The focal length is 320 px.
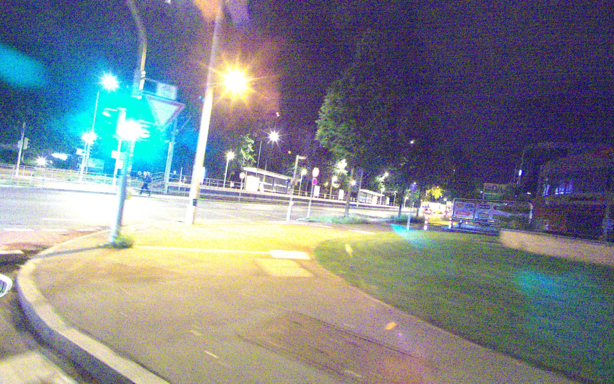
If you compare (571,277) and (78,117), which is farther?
(78,117)

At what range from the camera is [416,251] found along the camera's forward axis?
747cm

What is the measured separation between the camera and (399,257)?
23.3ft

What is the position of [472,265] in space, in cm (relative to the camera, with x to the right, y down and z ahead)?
(315, 119, 606)

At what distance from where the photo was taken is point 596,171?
1647 inches

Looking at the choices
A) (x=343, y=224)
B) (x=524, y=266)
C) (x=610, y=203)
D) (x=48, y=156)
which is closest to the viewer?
(x=524, y=266)

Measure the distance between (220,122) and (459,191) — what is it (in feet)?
142

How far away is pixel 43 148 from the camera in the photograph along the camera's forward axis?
155 ft

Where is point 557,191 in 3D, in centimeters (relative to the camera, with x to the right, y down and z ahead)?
(3734, -133, 4727)

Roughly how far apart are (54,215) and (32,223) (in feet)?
6.50

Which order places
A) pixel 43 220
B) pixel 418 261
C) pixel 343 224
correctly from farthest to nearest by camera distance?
pixel 343 224 → pixel 43 220 → pixel 418 261

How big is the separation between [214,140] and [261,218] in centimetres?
4060

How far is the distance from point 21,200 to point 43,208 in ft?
6.44

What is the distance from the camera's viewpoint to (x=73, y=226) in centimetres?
917

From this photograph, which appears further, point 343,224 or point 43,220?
point 343,224

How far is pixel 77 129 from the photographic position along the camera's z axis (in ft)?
136

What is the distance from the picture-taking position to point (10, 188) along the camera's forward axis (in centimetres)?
1564

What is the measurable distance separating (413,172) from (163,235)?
1151 inches

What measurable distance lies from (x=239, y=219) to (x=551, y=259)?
14.1 meters

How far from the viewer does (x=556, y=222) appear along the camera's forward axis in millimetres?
52913

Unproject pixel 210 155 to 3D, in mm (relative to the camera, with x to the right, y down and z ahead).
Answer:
(-16226, -7158, 52178)

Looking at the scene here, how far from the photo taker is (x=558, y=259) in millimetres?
6033

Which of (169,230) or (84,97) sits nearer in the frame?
(169,230)
